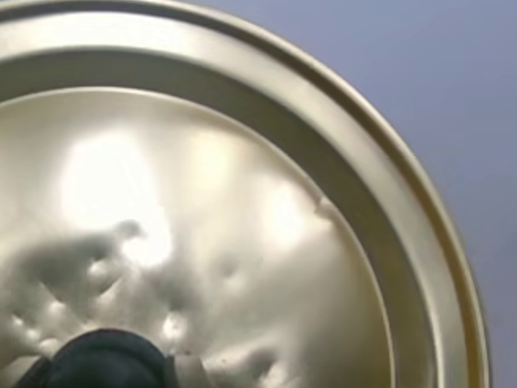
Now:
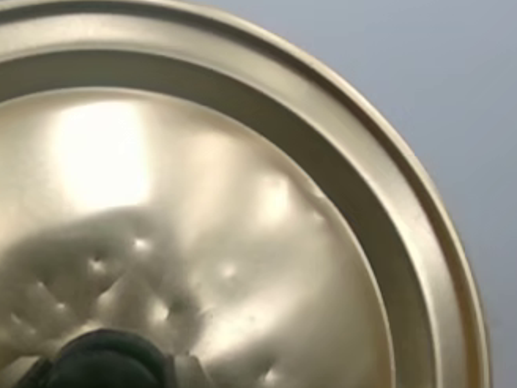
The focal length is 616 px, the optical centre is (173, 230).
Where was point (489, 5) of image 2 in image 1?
out of view
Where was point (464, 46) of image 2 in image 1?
out of view
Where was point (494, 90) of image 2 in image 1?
out of view
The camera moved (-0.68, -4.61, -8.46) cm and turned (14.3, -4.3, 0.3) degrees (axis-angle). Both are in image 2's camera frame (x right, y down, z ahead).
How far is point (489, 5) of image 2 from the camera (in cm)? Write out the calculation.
Match in image 1: out of view, so can't triangulate
Depth ≈ 33.7 cm
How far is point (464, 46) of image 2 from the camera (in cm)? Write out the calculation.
Match in image 1: out of view, so can't triangulate
Depth ≈ 33.8 cm
